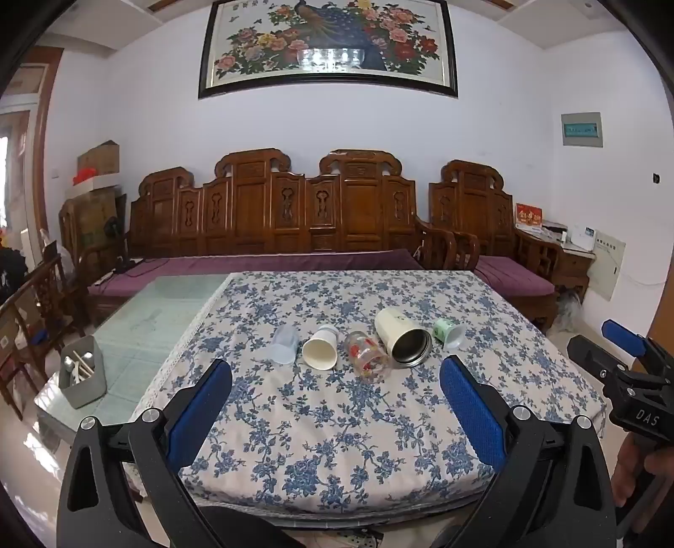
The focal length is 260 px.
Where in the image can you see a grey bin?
(82, 373)

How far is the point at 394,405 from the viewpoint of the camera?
421mm

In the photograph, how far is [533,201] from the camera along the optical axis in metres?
1.579

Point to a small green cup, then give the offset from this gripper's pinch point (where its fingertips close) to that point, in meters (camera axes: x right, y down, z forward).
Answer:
(449, 334), offset (0.265, 0.075, 0.436)

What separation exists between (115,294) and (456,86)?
2561 millimetres

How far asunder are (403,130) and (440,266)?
0.989m

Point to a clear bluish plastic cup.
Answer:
[281,344]

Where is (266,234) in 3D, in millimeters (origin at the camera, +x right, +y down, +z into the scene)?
(-460, -344, 1613)

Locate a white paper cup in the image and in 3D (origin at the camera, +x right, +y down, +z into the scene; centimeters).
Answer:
(319, 349), at (-3.5, 12.4, 51.0)

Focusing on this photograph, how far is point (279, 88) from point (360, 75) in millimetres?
550

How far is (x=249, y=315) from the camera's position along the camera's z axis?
70.0cm

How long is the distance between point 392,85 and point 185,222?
1.734 m

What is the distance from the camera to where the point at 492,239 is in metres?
1.605

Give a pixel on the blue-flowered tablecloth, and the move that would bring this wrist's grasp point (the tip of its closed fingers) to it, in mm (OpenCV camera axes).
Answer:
[337,429], offset (0, 195, 247)

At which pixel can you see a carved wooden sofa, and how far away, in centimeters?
[269,219], 159.7 centimeters

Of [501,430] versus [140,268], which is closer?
[501,430]

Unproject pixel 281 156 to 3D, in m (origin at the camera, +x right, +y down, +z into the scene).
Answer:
(-0.357, -0.839, 1.493)

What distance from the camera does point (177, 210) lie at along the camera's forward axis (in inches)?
62.12

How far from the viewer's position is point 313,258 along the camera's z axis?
1.494m

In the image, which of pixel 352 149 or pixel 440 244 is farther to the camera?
pixel 352 149

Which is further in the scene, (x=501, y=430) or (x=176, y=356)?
(x=176, y=356)

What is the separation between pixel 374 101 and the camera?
139.3cm

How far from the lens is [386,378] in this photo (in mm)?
485
